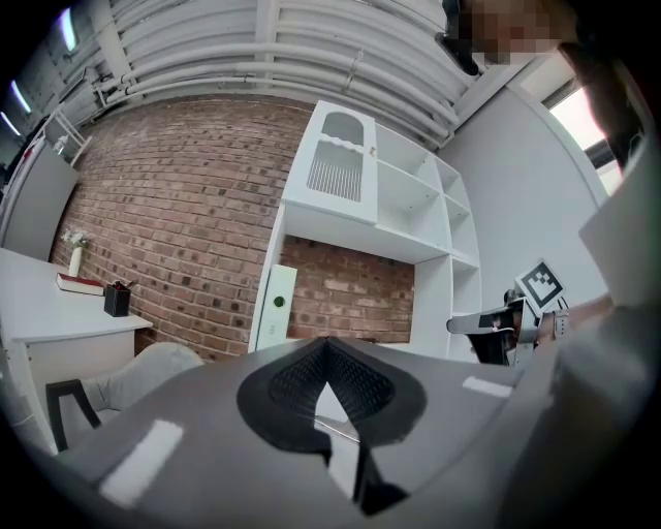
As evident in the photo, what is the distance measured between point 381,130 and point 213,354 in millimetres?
1391

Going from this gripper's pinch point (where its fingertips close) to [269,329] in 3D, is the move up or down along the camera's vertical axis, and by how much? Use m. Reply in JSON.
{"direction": "down", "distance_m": 0.104}

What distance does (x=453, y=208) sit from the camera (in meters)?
0.73

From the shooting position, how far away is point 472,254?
2.261ft

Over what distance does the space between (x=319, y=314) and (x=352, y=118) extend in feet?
3.16

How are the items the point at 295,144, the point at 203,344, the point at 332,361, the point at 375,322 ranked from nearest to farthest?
the point at 332,361
the point at 203,344
the point at 375,322
the point at 295,144

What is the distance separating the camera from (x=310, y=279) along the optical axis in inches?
28.26

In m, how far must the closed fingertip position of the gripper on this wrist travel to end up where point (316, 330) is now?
0.63

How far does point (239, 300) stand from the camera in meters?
0.62

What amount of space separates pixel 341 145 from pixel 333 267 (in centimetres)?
53.5

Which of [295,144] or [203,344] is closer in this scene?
[203,344]

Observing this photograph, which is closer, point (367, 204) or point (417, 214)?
point (367, 204)

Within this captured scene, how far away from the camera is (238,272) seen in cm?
63.9

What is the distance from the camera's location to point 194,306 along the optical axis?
1.822 ft

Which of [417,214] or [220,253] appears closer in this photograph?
[220,253]

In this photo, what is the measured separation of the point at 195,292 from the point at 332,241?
2.155ft

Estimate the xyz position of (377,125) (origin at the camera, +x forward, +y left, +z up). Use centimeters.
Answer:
(65.6, -26.9, 72.9)

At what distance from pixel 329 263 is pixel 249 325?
0.47 meters

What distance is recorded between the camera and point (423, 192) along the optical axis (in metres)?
0.69

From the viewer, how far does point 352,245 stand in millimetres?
681

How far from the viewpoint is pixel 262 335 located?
0.33 m

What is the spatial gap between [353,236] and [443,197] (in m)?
0.56

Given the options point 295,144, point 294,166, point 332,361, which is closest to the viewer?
point 332,361

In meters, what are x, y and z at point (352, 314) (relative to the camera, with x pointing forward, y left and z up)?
(0.737, -0.125, -0.262)

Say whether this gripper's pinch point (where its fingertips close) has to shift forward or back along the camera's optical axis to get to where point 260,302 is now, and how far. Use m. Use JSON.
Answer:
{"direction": "forward", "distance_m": 0.244}

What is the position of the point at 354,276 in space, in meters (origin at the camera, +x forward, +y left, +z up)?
(0.779, -0.139, -0.076)

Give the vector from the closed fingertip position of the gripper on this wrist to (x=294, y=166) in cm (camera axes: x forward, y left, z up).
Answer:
(33.6, 11.1, 35.4)
